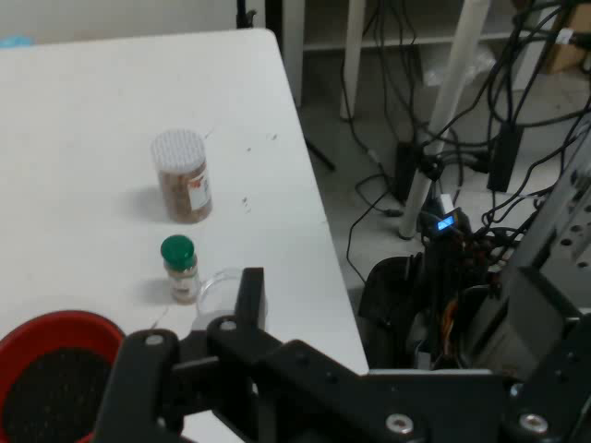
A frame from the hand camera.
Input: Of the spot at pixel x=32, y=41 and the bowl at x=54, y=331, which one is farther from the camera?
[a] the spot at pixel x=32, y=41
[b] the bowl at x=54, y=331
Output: [a]
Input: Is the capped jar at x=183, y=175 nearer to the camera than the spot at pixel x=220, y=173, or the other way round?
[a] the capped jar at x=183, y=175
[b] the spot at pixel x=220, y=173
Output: [a]
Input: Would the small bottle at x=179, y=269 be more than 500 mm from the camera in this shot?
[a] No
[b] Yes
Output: [b]
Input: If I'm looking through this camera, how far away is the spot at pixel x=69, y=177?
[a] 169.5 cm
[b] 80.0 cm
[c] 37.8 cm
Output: [b]
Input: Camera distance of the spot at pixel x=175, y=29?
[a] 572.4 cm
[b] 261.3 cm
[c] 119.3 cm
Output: [c]
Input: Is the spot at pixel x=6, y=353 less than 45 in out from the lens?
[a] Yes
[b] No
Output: [a]
